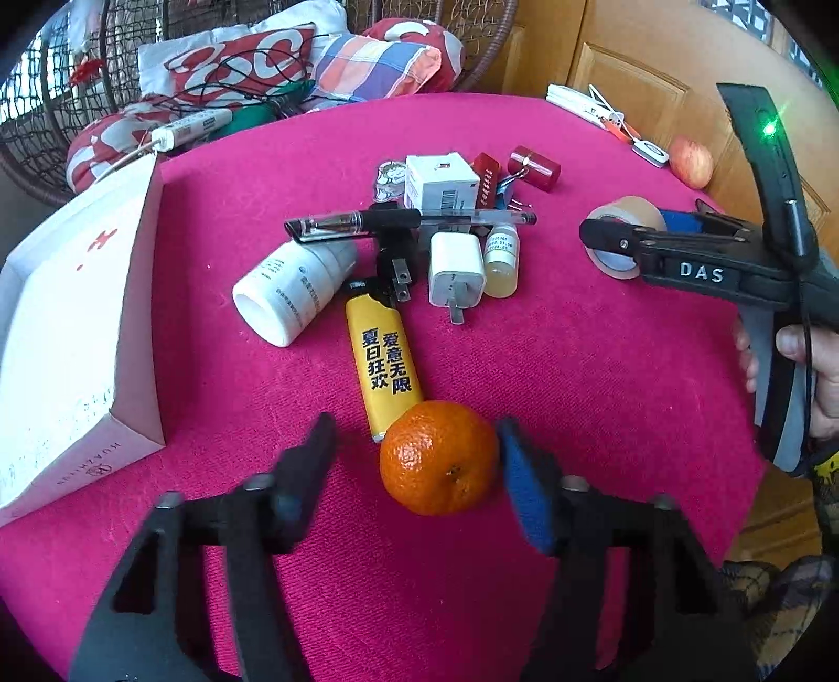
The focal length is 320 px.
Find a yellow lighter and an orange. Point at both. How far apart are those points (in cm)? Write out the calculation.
Yellow lighter: pixel (386, 368), depth ≈ 12.9 cm
Orange: pixel (439, 458), depth ≈ 9.3 cm
Difference in the image plane ≈ 3.1 cm
Depth difference = 12.9 − 9.3 = 3.6 cm
Distance = √(difference in the image plane² + depth difference²) = √(3.1² + 3.6²) = 4.8 cm
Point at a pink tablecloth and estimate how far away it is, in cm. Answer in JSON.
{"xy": [577, 378], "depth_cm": 14.5}
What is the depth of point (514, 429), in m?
0.106
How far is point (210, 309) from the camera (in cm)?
15.2
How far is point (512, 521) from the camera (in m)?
0.109
